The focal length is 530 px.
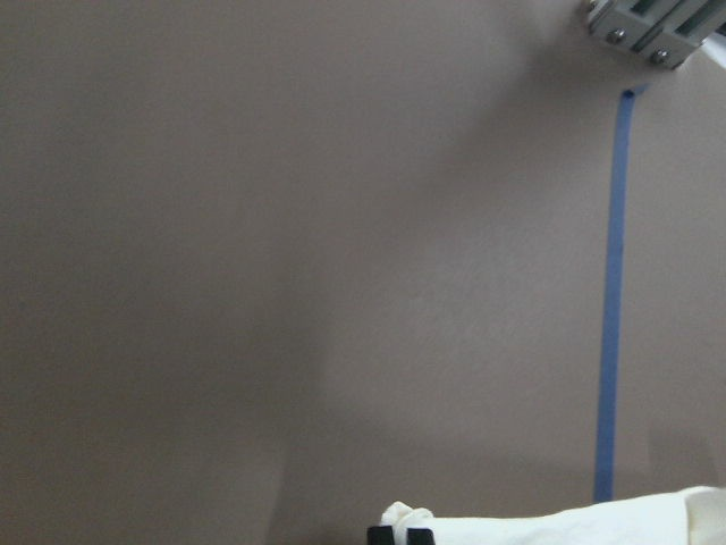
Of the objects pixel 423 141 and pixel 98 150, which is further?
pixel 423 141

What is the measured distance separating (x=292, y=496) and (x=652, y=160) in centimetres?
27.3

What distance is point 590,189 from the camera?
0.955 feet

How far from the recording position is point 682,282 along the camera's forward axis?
0.949 feet

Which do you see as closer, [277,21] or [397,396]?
[397,396]

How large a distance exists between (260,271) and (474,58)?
0.176m

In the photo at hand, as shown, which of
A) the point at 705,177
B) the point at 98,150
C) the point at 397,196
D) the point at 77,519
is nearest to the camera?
the point at 77,519

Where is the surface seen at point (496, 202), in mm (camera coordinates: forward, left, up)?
(271, -68, 37)

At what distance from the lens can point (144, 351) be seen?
203 mm

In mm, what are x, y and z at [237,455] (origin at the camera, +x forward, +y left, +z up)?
(201, 48, -69)

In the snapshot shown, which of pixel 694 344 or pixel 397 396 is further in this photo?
pixel 694 344

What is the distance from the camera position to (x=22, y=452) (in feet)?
0.597

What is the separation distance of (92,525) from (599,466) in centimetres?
20.9

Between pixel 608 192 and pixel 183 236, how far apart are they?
0.226 m

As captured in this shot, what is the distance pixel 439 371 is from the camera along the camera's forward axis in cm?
23.3

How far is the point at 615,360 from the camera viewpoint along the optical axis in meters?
0.261

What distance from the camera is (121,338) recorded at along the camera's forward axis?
7.96 inches

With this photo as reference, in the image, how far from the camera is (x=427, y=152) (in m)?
0.268

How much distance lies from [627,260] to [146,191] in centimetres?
24.2

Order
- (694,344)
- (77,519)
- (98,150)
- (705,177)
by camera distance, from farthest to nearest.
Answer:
1. (705,177)
2. (694,344)
3. (98,150)
4. (77,519)

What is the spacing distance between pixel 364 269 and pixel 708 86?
279 mm

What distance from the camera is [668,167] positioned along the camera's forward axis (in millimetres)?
313

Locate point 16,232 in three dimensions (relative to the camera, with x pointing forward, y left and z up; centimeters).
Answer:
(20.3, 13.4, 1.7)
